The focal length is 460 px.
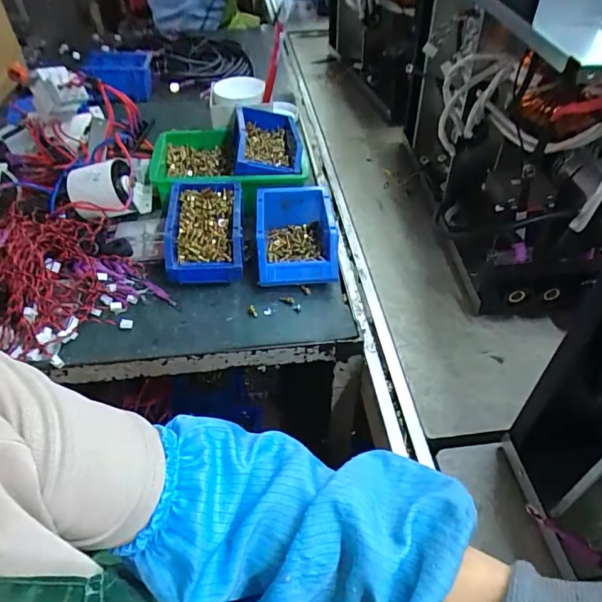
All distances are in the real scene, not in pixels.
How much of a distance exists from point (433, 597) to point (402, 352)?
1.222 ft

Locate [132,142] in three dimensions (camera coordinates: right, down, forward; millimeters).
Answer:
(-280, -263, 763)

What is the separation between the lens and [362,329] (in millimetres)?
599

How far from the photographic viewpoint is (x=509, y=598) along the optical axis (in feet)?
0.763

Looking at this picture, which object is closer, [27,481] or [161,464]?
[27,481]

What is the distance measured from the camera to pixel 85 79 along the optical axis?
751 mm

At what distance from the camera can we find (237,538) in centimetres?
27.0

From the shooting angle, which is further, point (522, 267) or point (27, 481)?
point (522, 267)

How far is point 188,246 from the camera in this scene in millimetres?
634

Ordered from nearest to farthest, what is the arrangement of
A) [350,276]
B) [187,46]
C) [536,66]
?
[536,66] → [350,276] → [187,46]

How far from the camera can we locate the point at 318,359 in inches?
23.22

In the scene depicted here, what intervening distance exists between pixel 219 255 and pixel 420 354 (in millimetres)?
296

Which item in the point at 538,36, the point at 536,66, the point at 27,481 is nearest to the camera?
the point at 27,481

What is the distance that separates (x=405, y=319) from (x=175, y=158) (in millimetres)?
472

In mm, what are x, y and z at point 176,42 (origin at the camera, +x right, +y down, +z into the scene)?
(-346, -718, 1274)

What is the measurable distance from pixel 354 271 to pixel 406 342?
0.495ft

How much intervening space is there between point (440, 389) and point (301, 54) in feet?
4.356

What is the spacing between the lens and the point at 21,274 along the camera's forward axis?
1.811ft

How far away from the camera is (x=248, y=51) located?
4.534ft

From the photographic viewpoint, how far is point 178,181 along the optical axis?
0.682 meters

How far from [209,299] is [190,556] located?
40.1 centimetres

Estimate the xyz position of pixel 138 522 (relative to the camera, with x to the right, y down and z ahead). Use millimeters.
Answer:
(-87, 119, 247)

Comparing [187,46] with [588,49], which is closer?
[588,49]
